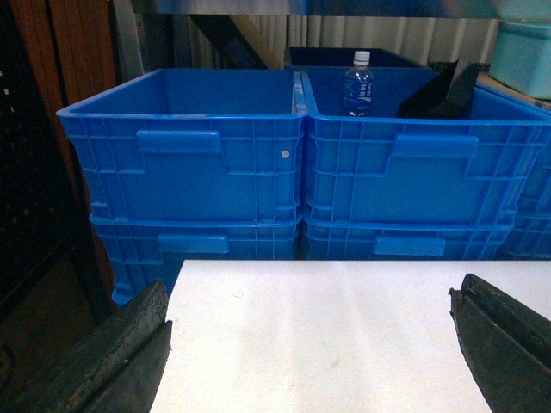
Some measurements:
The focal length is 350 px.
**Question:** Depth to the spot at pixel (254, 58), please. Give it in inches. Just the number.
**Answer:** 47.3

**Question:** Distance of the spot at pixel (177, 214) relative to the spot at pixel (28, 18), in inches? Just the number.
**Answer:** 23.9

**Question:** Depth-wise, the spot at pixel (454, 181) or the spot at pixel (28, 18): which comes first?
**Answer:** spot at pixel (454, 181)

